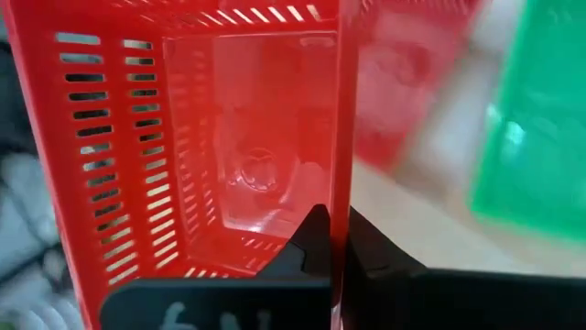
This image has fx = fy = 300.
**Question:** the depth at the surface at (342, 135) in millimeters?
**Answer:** Maybe 72 millimetres.

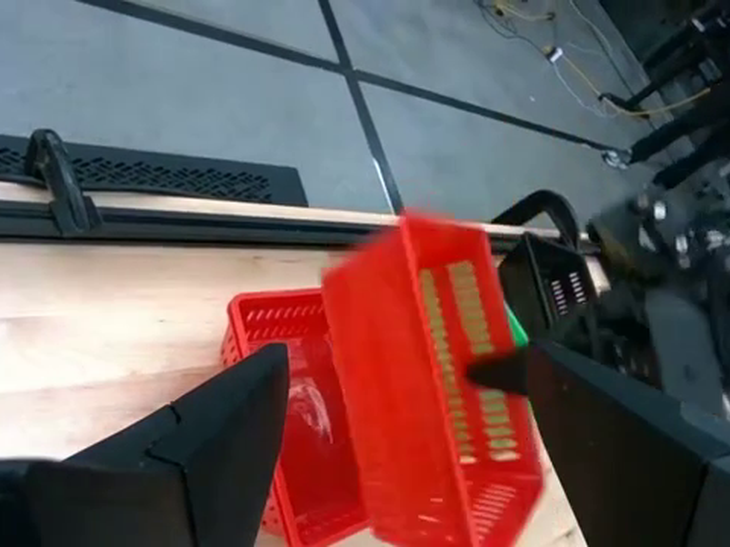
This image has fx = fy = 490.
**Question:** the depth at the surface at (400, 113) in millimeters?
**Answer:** Maybe 2292 millimetres.

